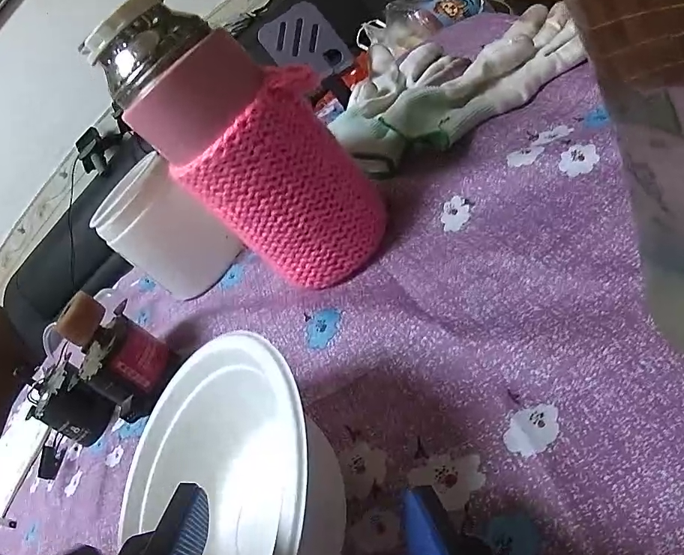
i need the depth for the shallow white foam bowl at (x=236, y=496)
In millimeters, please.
175 mm.
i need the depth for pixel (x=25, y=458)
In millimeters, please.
408 mm.
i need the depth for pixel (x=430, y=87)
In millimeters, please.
291 mm.
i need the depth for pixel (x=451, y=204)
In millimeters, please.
236 mm.
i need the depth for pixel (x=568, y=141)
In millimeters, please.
207 mm.
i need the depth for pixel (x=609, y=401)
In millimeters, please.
126 mm.
